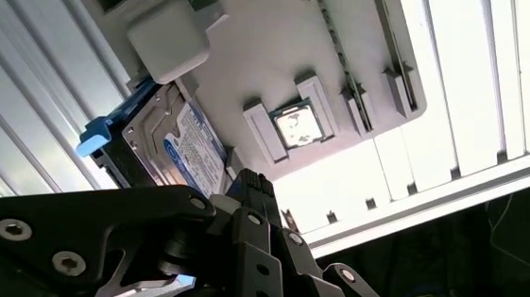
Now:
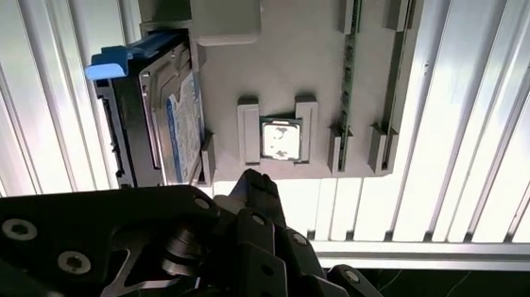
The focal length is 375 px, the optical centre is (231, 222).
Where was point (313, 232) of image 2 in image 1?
[372, 200]
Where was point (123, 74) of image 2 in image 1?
[106, 140]
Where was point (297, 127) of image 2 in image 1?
[307, 108]
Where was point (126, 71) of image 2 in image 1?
[108, 137]
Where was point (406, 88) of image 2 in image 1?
[403, 18]
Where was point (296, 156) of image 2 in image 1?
[319, 134]
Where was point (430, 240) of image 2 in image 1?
[507, 160]
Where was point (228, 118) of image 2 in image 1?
[240, 127]
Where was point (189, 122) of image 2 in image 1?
[200, 148]
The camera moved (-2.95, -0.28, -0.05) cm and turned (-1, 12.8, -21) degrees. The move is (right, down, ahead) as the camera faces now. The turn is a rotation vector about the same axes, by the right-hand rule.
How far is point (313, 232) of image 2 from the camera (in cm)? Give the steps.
In image 1: (372, 200)
Lens distortion: small
Without the rotation = (372, 200) rotated by (1, -12.8, 21) degrees = (284, 229)
Disparity in x = 284 - 313 = -29 px
Pixels from centre = 284 - 231 = 53 px
Depth = (focal length * move right - pixels from centre * move ahead) / disparity = (375 * (-2.95) - 53 * (-0.05)) / (-29) = (-1106.25 - (-2.65)) / (-29) = -1103.6 / (-29) = 38.1 cm
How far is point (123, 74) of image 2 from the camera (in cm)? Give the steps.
In image 1: (106, 140)
Lens distortion: small
Without the rotation = (106, 140) rotated by (1, -12.8, 21) degrees = (50, 65)
Disparity in x = 50 - 123 = -73 px
Pixels from centre = 50 - 231 = -181 px
Depth = (focal length * move right - pixels from centre * move ahead) / disparity = (375 * (-2.95) - (-181) * (-0.05)) / (-73) = (-1106.25 - 9.05) / (-73) = -1115.3 / (-73) = 15.3 cm
